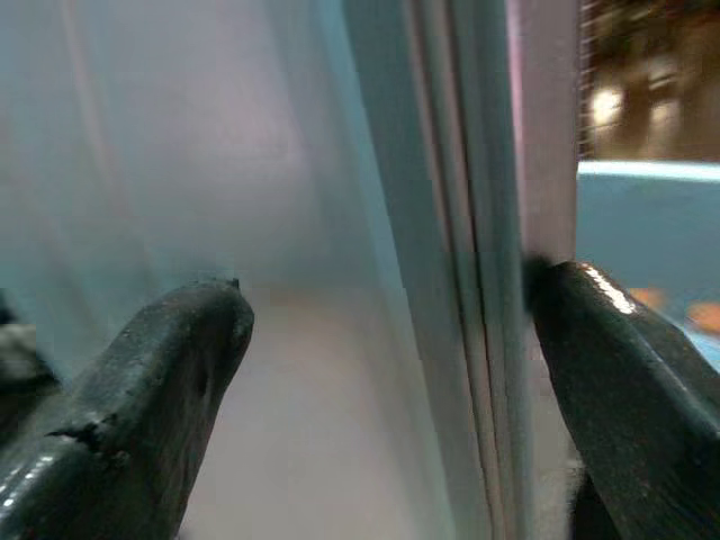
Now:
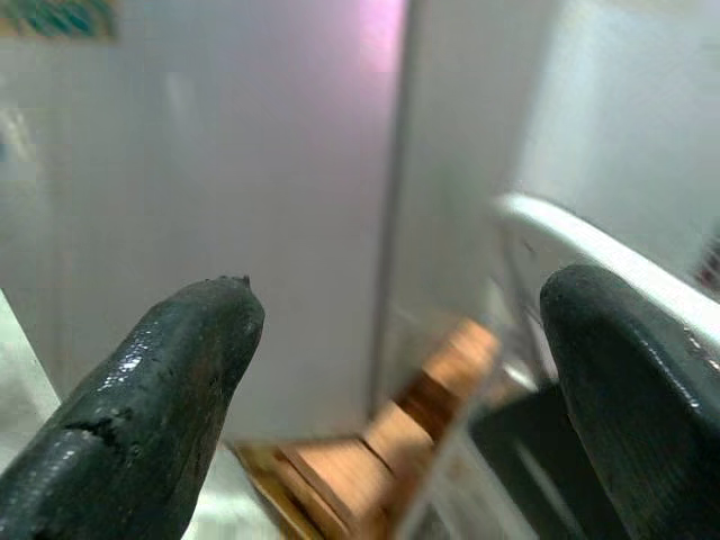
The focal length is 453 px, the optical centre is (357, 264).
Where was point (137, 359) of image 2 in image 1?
on the gripper
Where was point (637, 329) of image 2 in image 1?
on the gripper
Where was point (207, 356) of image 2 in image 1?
on the gripper
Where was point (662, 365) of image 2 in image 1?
on the gripper
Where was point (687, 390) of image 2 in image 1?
on the gripper
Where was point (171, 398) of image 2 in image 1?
on the gripper
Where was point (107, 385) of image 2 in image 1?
on the gripper
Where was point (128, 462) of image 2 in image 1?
on the gripper
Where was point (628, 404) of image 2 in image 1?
on the gripper
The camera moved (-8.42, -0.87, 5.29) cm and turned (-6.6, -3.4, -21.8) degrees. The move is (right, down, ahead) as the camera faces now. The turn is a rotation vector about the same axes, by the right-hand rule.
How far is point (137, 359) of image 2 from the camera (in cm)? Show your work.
Match in image 1: it moves with the camera, so can't triangulate
Estimated depth: about 6.2 cm
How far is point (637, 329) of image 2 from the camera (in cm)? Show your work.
Match in image 1: it moves with the camera, so can't triangulate
Estimated depth: about 7.0 cm
